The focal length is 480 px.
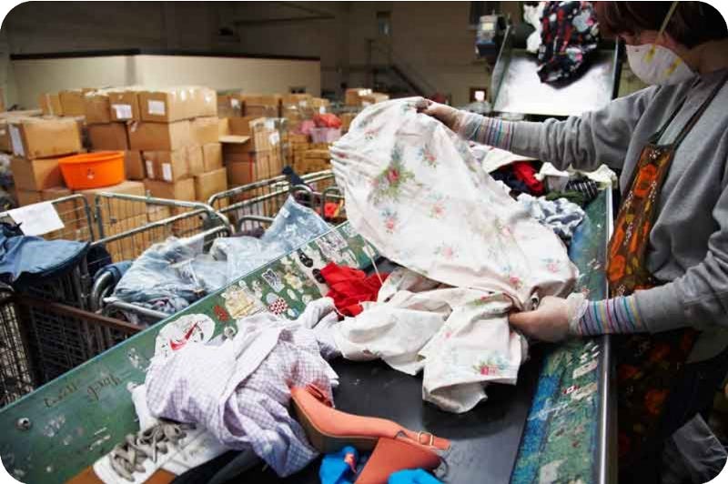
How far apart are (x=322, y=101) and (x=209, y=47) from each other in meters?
6.83

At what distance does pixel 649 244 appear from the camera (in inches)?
42.3

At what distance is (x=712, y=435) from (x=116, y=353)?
2.04 m

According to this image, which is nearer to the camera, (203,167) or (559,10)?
(559,10)

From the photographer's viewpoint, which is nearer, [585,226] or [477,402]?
[477,402]

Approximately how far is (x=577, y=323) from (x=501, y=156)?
183 centimetres

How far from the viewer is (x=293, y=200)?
230 centimetres

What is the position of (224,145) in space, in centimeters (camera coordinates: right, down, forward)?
(-170, -118, 582)

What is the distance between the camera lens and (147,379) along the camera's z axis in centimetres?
106

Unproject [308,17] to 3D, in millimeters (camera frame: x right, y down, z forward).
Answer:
(-1533, -6248, 13352)

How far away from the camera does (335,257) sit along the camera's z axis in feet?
6.06

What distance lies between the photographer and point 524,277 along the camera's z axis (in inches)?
51.5

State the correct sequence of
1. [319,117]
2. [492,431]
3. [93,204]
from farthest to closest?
[319,117]
[93,204]
[492,431]

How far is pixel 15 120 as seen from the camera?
454 cm

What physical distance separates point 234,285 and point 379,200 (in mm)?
541

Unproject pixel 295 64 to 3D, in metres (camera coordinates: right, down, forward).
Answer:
(-1.54, -3.99, 10.76)

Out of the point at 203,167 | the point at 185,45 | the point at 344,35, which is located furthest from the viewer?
the point at 344,35

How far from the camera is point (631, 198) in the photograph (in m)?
1.19

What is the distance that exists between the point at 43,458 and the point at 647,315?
1.26 meters

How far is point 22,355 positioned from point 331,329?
4.19ft

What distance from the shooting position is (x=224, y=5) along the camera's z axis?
12953mm

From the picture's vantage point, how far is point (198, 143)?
17.3ft

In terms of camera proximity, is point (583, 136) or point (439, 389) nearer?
point (439, 389)
